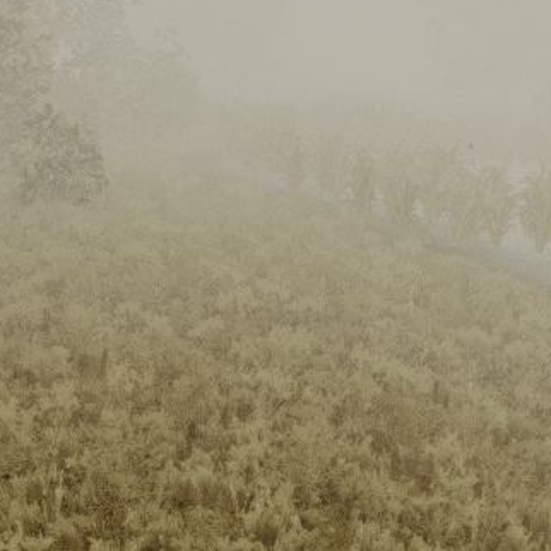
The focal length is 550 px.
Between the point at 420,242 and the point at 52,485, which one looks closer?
the point at 52,485

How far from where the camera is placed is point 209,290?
8176mm

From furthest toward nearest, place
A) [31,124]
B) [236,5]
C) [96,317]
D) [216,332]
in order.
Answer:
[236,5], [31,124], [216,332], [96,317]

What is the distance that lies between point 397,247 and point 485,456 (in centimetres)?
601

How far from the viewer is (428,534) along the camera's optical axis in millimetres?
4926

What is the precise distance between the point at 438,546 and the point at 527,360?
355 centimetres

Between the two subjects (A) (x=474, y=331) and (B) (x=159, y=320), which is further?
(A) (x=474, y=331)

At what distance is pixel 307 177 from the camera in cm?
1968

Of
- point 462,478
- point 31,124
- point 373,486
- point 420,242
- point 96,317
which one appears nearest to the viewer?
point 373,486

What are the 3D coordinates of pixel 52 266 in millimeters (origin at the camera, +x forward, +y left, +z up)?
(9204, 3960, 166)

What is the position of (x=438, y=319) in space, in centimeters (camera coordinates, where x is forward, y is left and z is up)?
(858, -237, -66)

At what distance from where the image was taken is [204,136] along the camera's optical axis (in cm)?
2605

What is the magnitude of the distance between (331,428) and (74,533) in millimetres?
2630

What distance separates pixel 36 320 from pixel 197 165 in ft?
47.4

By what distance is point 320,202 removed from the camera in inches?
522

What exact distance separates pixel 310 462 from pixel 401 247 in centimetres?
659

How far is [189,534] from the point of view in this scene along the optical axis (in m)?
4.17

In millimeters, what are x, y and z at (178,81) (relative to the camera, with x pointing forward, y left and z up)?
(27543, 5069, 9897)

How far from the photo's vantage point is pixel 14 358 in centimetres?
618

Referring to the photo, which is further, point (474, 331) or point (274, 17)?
point (274, 17)

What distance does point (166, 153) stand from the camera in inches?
791

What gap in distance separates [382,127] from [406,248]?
14.0 meters

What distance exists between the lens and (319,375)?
690 cm
